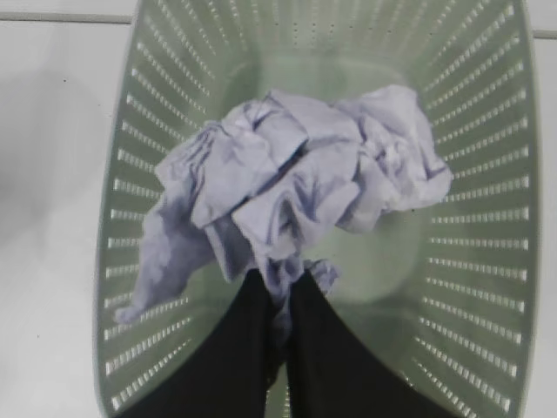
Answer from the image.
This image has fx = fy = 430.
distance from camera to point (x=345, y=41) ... 0.242m
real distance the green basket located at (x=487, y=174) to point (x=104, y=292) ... 0.162m
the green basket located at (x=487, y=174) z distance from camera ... 0.186m
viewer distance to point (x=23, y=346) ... 0.242m
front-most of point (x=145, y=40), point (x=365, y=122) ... point (x=365, y=122)
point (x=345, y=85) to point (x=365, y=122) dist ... 0.151m
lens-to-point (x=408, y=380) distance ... 0.210m
